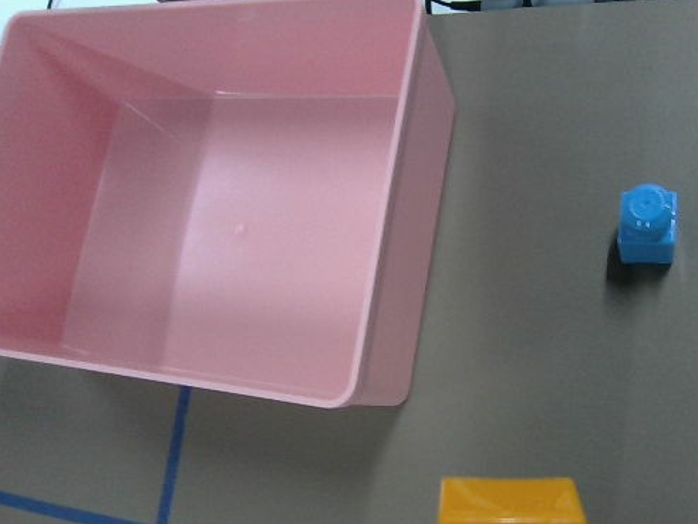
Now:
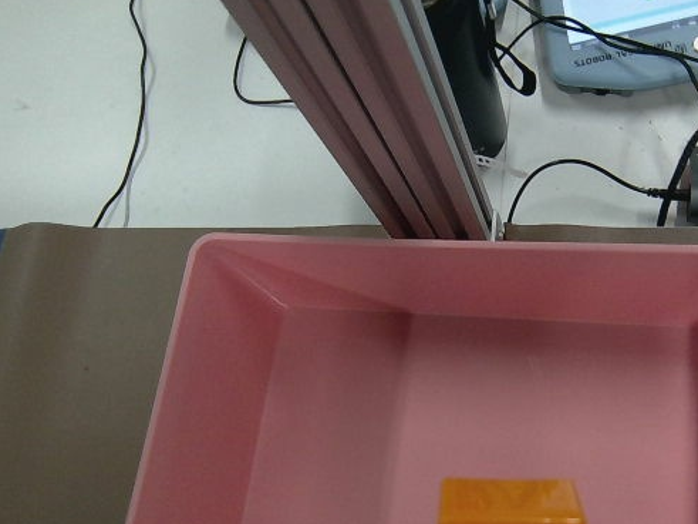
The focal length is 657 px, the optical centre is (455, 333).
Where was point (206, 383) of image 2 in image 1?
[28, 142]
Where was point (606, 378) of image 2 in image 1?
[352, 140]
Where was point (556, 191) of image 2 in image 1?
hidden
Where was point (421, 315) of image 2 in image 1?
[219, 99]
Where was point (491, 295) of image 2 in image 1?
[252, 67]
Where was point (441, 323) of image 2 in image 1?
[234, 105]
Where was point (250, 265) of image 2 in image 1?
[63, 48]
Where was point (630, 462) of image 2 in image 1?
[361, 205]
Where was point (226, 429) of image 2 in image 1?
[54, 187]
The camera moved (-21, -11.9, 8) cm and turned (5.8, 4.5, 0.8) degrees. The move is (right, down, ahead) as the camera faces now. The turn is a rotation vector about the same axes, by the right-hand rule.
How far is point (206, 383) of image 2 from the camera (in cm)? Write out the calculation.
Match in image 1: (28, 142)
Lens distortion: small
Without the rotation = (28, 142) rotated by (-5.8, -4.5, -0.8) degrees = (-40, 210)
Parallax in x = -40 − 206 = -246 px
Pixels from centre = -40 − 455 = -495 px
Depth = (focal length × move right − pixels from centre × move ahead) / parallax = (657 × (-21) − (-495) × 8) / (-246) = (-13797 − (-3960)) / (-246) = -9837 / (-246) = 40.0 cm
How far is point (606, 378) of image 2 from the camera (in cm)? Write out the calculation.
Match in image 1: (352, 140)
Lens distortion: small
Without the rotation = (352, 140) rotated by (-5.8, -4.5, -0.8) degrees = (299, 210)
Parallax in x = 299 − 606 = -307 px
Pixels from centre = 299 − 455 = -156 px
Depth = (focal length × move right − pixels from centre × move ahead) / parallax = (657 × (-21) − (-156) × 8) / (-307) = (-13797 − (-1248)) / (-307) = -12549 / (-307) = 40.9 cm
